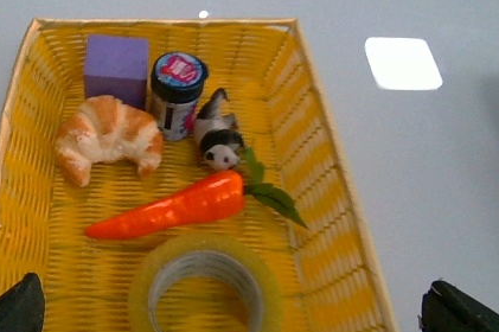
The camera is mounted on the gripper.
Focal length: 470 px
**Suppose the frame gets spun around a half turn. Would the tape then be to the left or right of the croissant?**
left

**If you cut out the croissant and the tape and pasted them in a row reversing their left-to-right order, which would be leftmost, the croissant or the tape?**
the tape

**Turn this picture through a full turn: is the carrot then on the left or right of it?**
left

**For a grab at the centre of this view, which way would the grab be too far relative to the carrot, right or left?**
right

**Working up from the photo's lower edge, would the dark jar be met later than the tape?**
yes

